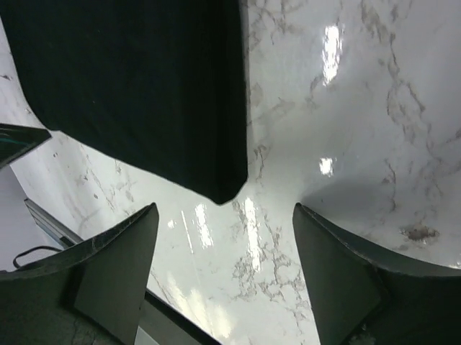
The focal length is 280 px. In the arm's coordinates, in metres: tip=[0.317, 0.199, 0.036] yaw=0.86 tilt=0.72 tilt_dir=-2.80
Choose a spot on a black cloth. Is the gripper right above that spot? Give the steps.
Black cloth: at (140, 78)
Spot straight below the gripper: (253, 190)
Gap right in the picture ≈ -0.080 m
Gap up in the picture ≈ 0.056 m
Picture right, in the arm's axes = (cos(yaw), sin(yaw)) = (cos(0.86), sin(0.86)) = (0.652, 0.758)
Picture up, in the arm's axes = (-sin(yaw), cos(yaw)) = (-0.758, 0.652)
Move = gap right · picture right + gap up · picture up = -0.080 · (0.652, 0.758) + 0.056 · (-0.758, 0.652) = (-0.095, -0.024) m
New position = tip + move = (0.317, 0.199) + (-0.095, -0.024) = (0.222, 0.175) m
Length of the move = √((-0.095)² + (-0.024)²) = 0.098 m
Lined up (within 0.02 m)? 0.098 ≥ 0.02, so no
